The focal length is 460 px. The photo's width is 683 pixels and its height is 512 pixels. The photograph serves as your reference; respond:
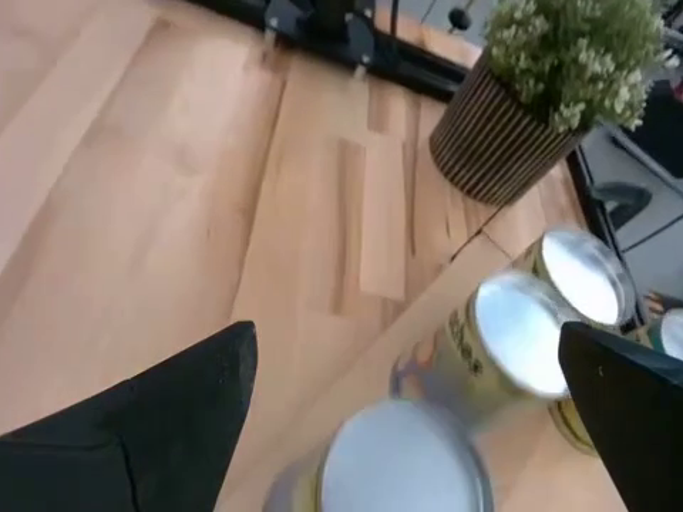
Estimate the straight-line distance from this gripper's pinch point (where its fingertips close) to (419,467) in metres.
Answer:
0.086

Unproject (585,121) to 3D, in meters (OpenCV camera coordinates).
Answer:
(0.210, -0.116, 0.381)

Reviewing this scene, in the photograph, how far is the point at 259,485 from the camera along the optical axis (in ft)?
0.757

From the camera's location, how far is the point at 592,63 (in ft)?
1.131

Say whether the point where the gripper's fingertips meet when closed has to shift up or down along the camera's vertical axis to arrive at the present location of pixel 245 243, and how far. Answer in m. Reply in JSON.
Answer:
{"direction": "up", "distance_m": 0.028}

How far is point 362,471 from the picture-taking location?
16.0 cm

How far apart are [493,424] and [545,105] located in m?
0.287

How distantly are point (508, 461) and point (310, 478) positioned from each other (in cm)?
17.7

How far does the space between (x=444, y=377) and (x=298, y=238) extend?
0.187 meters

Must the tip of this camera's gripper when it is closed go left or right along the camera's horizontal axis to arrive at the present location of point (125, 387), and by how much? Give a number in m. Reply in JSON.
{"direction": "left", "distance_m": 0.051}

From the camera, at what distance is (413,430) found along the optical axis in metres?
0.176

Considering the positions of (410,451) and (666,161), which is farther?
(666,161)

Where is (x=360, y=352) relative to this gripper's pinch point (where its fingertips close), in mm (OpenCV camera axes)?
(-3, 52, 234)

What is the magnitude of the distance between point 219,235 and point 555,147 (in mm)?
314

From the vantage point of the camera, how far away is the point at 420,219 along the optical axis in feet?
1.455

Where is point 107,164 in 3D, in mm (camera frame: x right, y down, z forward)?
(-175, -69, 358)

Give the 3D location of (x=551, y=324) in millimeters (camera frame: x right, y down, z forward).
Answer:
(106, 35, 226)

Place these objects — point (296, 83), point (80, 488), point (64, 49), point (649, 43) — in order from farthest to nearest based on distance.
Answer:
point (296, 83) > point (64, 49) > point (649, 43) > point (80, 488)

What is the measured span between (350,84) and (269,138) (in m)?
0.148

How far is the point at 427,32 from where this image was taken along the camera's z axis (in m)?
0.655

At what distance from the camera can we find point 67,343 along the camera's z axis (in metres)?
0.280

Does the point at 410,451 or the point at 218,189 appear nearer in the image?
the point at 410,451

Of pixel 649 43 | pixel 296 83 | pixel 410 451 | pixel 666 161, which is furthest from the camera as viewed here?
pixel 666 161

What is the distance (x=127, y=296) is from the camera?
1.008ft

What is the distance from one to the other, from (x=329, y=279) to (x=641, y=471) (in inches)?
11.77

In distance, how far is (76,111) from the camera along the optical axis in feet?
1.230

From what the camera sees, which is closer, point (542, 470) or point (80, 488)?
point (80, 488)
